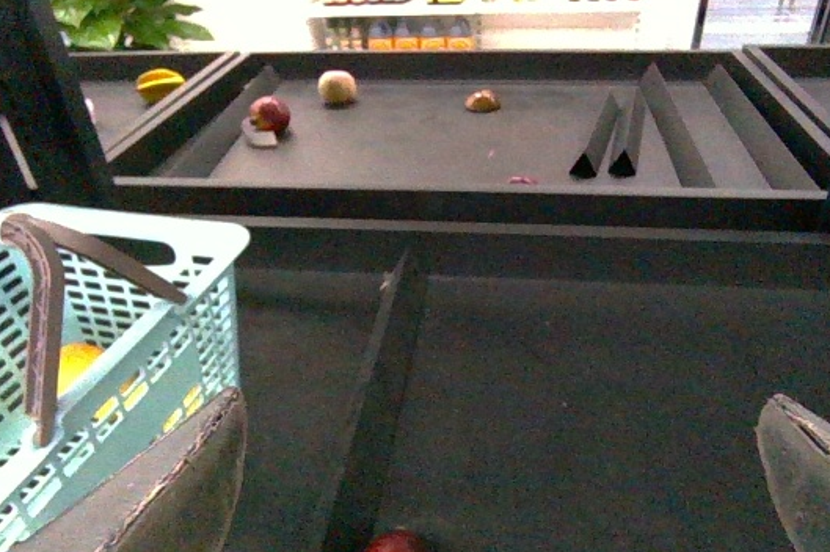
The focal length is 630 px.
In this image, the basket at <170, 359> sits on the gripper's left.
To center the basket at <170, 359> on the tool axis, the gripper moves 8.5 inches left and 8.4 inches down.
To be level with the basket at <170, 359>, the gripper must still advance 11.3 inches.
